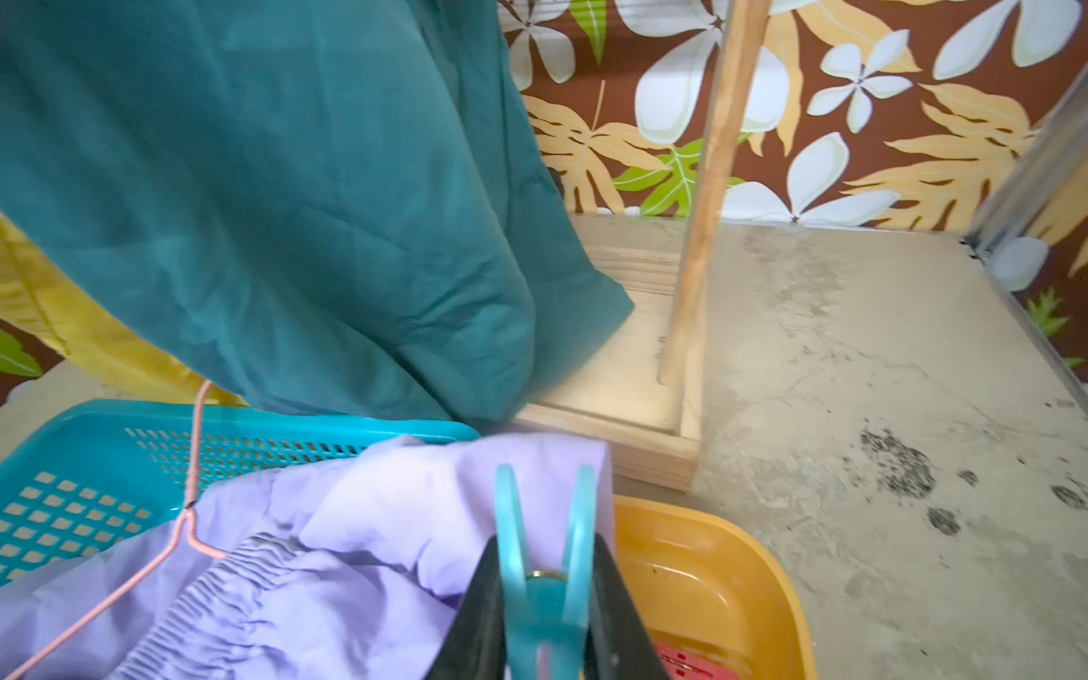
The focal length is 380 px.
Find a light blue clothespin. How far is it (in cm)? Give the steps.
Pixel: (545, 627)
Endpoints: (500, 572), (592, 572)
Span in pixels = 592 - 500 = 92 px
Physical span ~ 1.8 cm
Distance = focal length * physical span / span in pixels = 380 * 1.8 / 92 = 7.4 cm
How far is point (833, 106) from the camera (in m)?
0.465
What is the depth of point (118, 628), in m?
0.244
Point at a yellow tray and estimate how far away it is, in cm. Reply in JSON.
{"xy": [708, 584], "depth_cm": 26.3}
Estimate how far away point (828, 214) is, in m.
0.548
